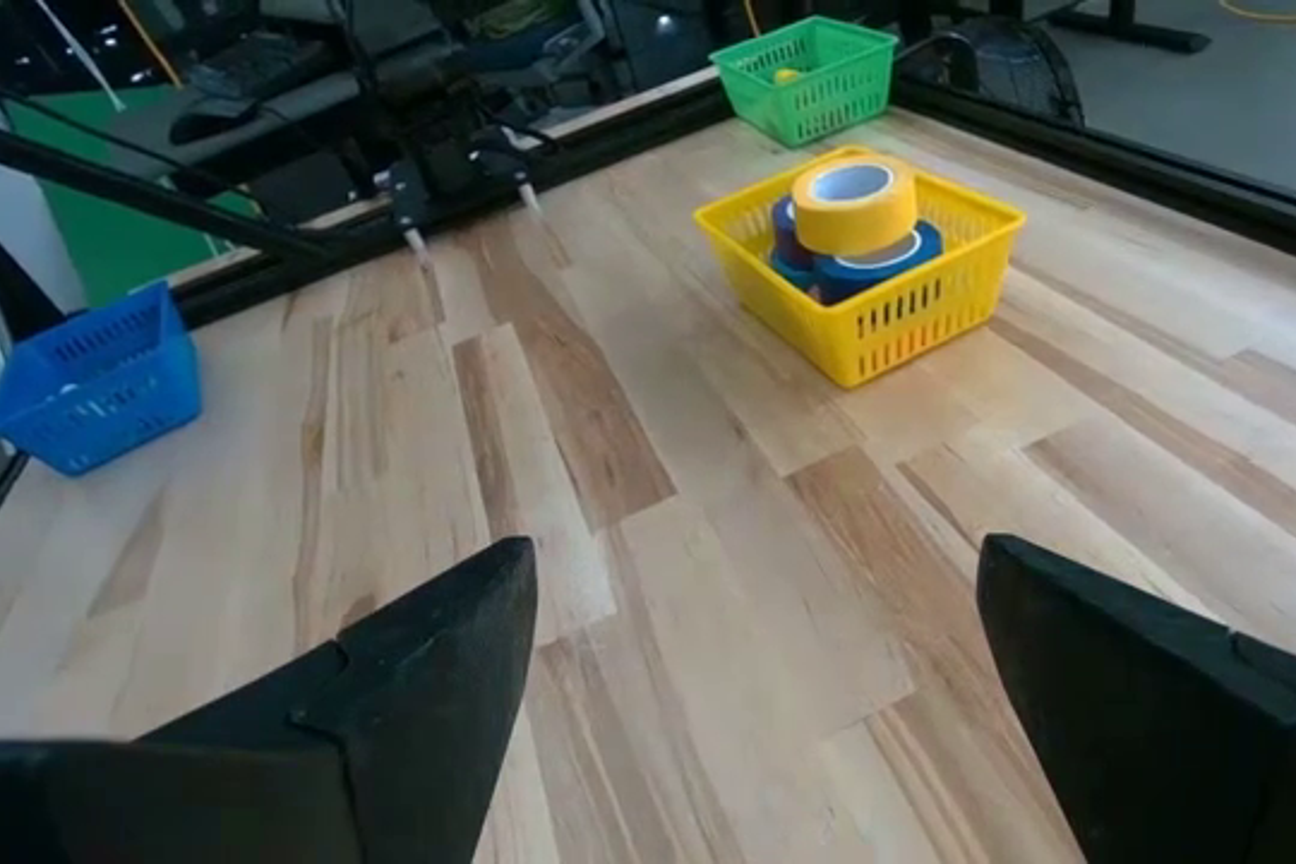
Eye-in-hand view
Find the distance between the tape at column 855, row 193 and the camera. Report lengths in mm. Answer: Approx. 390 millimetres
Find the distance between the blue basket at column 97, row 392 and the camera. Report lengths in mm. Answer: Approx. 504 millimetres
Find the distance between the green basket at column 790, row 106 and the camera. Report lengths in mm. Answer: Approx. 611 millimetres
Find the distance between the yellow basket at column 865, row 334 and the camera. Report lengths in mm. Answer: Approx. 356 millimetres
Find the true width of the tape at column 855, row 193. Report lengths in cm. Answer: Approx. 5.8 centimetres
